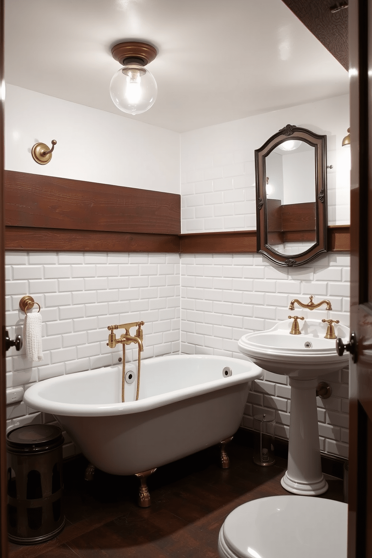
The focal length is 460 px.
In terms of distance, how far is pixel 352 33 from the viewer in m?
1.05

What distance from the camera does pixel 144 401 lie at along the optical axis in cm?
257

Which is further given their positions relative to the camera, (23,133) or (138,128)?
(138,128)

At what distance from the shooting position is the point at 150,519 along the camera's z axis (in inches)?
102

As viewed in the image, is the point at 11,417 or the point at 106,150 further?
the point at 106,150

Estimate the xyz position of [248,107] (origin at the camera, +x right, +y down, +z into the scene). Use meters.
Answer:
(0.46, -1.26, 3.38)

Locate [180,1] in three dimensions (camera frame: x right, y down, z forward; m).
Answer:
(-0.02, -1.17, 1.94)

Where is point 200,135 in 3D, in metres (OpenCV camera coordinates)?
(0.12, -1.22, 3.91)

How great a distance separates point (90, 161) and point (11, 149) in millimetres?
616

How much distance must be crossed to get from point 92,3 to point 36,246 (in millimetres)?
1558

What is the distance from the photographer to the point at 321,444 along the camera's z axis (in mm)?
3221

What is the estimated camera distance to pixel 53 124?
3119mm

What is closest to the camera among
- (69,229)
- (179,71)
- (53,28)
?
(53,28)

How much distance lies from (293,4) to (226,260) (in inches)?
98.1

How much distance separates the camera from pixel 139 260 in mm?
3764

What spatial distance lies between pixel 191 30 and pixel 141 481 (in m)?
2.48

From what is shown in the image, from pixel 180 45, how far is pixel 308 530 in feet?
7.26

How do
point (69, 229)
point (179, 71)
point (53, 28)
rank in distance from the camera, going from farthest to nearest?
1. point (69, 229)
2. point (179, 71)
3. point (53, 28)

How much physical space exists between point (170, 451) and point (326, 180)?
204 cm

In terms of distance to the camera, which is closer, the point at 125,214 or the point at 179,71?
the point at 179,71

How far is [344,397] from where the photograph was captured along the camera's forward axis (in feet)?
10.1

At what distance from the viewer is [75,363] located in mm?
3299

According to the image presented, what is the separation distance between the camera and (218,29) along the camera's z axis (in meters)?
2.17
